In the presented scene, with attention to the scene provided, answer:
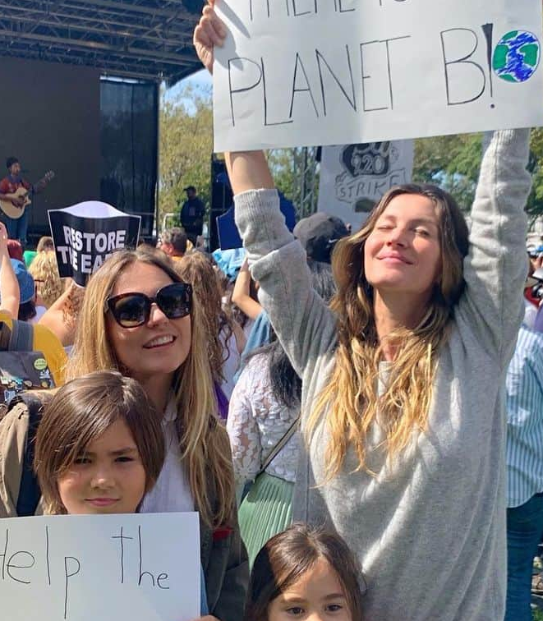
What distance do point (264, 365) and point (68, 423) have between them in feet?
3.37

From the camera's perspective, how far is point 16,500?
158 cm

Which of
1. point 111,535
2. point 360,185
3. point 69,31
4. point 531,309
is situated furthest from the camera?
point 69,31

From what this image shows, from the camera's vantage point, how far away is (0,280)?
3.46m

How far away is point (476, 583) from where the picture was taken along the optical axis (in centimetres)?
163

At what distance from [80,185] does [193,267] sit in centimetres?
1828

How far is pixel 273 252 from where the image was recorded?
5.72 ft

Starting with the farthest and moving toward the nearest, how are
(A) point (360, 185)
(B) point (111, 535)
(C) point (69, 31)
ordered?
(C) point (69, 31)
(A) point (360, 185)
(B) point (111, 535)

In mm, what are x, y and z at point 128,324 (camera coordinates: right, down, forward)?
(-315, 30, 1799)

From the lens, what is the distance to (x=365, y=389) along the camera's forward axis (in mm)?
1668

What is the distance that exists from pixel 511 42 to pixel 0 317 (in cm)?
192

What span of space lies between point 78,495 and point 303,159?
13588 mm

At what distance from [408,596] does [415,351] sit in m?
0.48

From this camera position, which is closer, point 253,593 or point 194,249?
point 253,593

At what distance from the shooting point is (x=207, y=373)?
1.90 meters

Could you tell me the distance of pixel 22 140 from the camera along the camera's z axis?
2009 cm

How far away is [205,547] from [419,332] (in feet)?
2.02

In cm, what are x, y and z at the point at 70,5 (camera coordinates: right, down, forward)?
(-410, -621, 1674)

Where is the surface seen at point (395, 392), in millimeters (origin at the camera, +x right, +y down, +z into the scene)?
(242, 161, 1628)

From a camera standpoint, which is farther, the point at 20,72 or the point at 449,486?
the point at 20,72

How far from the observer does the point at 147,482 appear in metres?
1.63

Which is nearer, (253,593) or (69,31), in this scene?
(253,593)

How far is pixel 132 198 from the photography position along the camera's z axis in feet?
73.2
